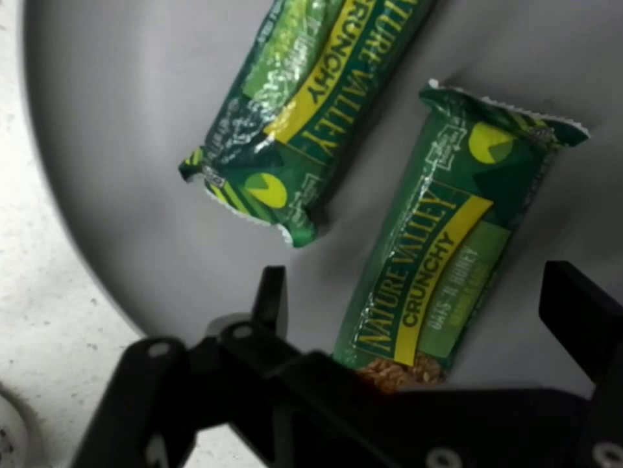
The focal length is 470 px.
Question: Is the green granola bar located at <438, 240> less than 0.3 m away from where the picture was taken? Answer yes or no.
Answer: Yes.

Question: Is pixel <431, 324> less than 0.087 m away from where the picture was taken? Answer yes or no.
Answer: No.

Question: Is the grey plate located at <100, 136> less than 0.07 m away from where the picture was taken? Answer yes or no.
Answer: No.

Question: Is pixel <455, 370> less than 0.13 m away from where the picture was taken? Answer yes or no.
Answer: No.

